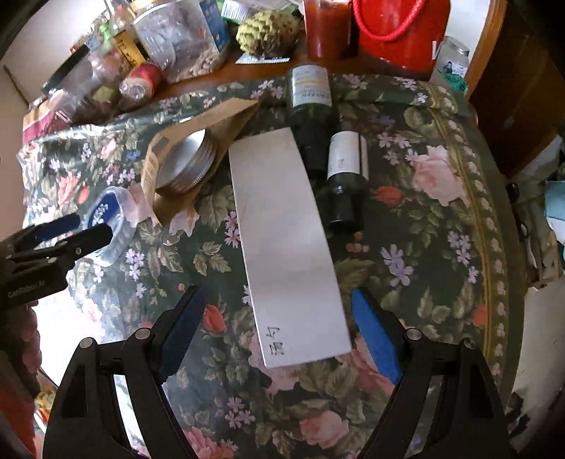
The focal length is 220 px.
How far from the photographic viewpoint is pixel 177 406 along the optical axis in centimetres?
11.8

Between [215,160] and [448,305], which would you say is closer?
[448,305]

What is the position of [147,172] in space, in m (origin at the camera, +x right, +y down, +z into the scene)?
(-0.099, -0.047, 0.142)

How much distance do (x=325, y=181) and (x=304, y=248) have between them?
0.056 metres

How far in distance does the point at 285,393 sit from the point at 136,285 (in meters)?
0.143

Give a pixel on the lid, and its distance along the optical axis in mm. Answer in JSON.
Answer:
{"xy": [109, 219], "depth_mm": 170}

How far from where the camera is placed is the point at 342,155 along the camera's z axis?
128 millimetres

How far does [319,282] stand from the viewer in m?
0.116

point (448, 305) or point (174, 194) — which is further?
point (174, 194)

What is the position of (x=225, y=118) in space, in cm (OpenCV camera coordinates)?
(-3.9, -8.9, 14.8)

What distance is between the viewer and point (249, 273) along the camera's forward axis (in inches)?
4.92

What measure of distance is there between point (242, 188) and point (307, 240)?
5.5cm

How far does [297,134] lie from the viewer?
147 mm

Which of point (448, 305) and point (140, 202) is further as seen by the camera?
point (140, 202)

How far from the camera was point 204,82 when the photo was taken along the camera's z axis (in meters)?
0.219

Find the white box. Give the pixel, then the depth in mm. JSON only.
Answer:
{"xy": [286, 240], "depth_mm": 126}

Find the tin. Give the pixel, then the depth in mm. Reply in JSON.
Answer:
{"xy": [187, 162], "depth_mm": 146}

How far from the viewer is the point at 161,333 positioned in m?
0.068

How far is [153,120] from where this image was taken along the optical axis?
0.186m

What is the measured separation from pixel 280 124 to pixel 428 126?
0.142 meters
